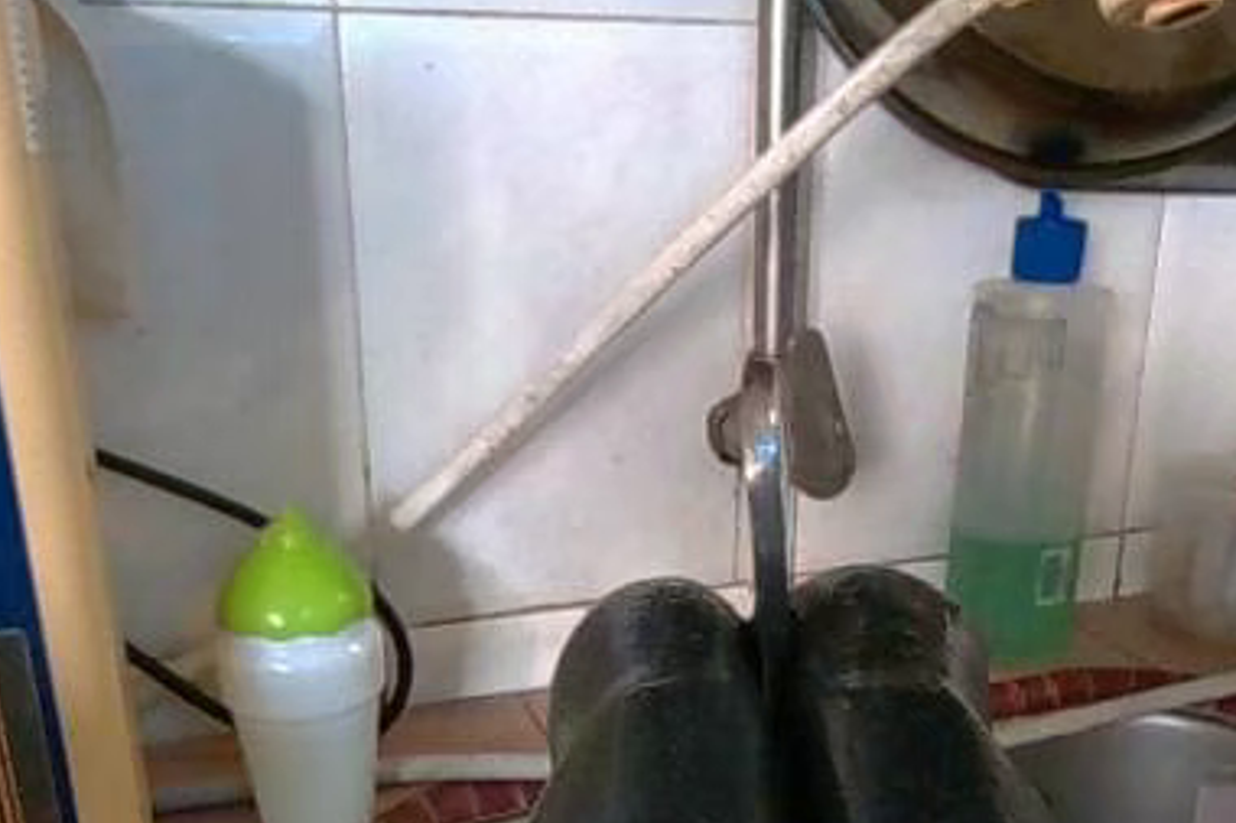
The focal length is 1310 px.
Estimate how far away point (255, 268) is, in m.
0.48
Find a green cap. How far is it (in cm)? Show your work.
Pixel: (300, 587)
Edge pixels: (246, 558), (336, 633)
Size in pixels = √((336 - 246)² + (633 - 558)²) = 117 px
True size ≈ 3.7 cm
Depth = focal length × true size / size in pixels = 1310 × 3.7 / 117 = 41.4 cm
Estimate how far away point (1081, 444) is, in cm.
58.3
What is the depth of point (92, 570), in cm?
33.9
